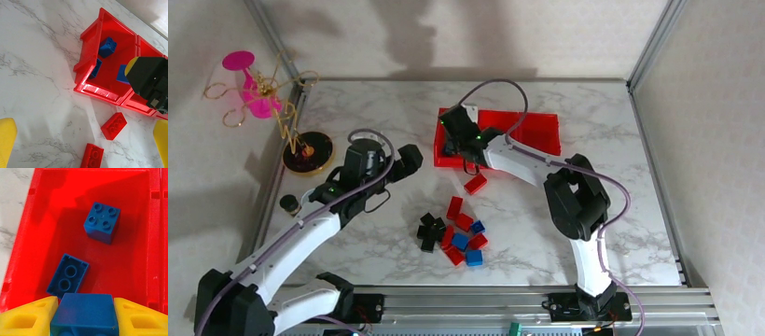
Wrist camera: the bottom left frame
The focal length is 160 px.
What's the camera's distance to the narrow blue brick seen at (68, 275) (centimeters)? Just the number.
18.1
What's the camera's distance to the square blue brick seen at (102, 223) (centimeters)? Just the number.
17.3
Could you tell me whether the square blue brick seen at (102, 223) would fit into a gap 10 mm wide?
no
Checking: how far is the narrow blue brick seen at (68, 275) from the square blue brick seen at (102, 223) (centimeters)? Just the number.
6.8
